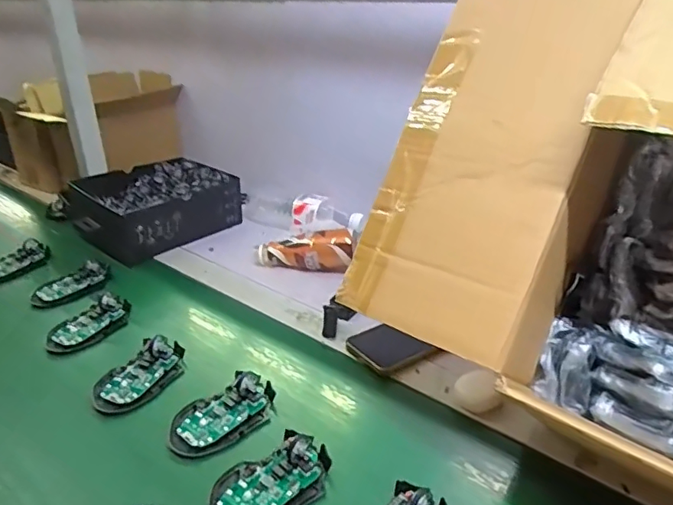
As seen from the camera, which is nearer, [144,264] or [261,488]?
[261,488]

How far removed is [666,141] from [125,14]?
36.94 inches

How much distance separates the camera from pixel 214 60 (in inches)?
41.23

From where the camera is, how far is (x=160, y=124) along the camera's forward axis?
106.7cm

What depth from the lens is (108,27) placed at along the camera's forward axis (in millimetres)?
988

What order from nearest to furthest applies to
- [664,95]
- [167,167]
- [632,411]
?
[664,95]
[632,411]
[167,167]

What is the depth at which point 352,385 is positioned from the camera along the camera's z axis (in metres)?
0.635

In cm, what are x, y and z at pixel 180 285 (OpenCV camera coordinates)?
(-24.2, 5.0, 83.7)

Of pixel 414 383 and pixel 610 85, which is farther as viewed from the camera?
pixel 414 383

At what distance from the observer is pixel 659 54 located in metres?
0.402

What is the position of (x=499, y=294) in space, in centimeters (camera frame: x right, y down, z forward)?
(12.6, 3.3, 43.2)

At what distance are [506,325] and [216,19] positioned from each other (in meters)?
0.843

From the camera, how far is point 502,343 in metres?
0.415

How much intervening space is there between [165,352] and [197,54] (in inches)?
25.74

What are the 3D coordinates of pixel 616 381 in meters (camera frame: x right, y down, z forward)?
(0.231, 0.107, 0.466)

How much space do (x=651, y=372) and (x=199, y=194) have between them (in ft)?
2.288

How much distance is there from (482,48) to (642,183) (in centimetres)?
18.3

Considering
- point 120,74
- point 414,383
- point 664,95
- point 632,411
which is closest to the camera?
point 664,95

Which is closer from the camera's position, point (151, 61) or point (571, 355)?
point (571, 355)

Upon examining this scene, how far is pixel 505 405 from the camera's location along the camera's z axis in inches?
22.47

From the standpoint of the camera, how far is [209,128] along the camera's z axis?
1.084 metres

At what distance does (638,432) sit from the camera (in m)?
0.453

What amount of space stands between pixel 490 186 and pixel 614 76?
0.390 ft
